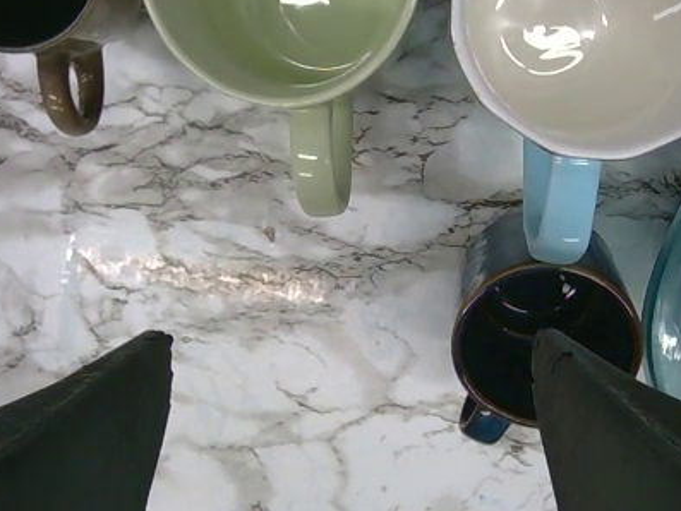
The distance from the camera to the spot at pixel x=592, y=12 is 25.5 cm.
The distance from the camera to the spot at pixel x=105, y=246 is 32.8 cm.
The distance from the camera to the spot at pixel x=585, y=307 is 27.7 cm.
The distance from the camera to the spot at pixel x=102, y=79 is 25.7 cm.
